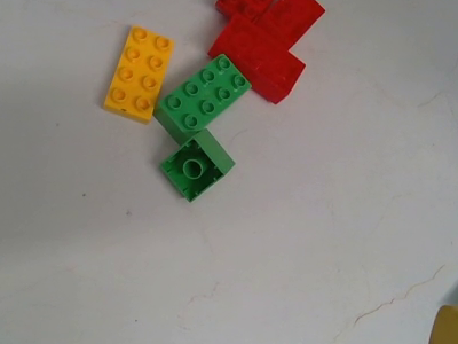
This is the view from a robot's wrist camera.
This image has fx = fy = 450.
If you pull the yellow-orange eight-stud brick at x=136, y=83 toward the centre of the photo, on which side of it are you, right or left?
right
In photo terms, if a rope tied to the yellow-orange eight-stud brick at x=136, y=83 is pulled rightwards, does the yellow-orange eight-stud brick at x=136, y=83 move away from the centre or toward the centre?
toward the centre
